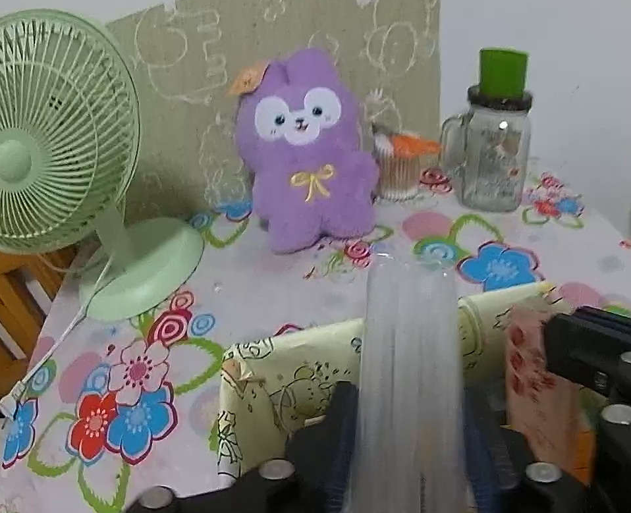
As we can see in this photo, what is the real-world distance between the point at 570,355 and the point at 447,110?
0.47 meters

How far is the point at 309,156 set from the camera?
1.314 feet

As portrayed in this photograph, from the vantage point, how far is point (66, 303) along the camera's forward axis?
0.44m

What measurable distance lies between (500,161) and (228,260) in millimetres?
317

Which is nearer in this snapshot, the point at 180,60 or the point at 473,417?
the point at 473,417

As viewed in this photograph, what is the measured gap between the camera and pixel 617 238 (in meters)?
0.37

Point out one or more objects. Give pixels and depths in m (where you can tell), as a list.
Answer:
- packet [529, 382]
- small cup [400, 168]: 0.460 m
- purple plush toy [308, 159]: 0.401 m
- green desk fan [31, 139]
- pale yellow cartoon-print box [295, 363]: 0.218 m
- green lid [503, 74]: 0.350 m

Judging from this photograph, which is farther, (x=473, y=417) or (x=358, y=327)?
(x=358, y=327)

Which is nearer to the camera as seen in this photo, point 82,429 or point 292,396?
point 292,396

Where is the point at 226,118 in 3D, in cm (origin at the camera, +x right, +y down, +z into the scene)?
(-11.7, -17.1, 48.2)

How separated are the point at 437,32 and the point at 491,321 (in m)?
0.39

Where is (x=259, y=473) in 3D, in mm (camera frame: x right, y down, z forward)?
(-14, 45, 77)

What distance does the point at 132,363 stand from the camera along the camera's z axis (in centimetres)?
35.1

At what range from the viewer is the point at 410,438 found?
98mm

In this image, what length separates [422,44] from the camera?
0.45m

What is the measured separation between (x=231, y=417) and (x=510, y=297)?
0.538 ft

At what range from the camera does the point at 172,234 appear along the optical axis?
0.47 m

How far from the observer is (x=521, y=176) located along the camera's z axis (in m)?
0.41
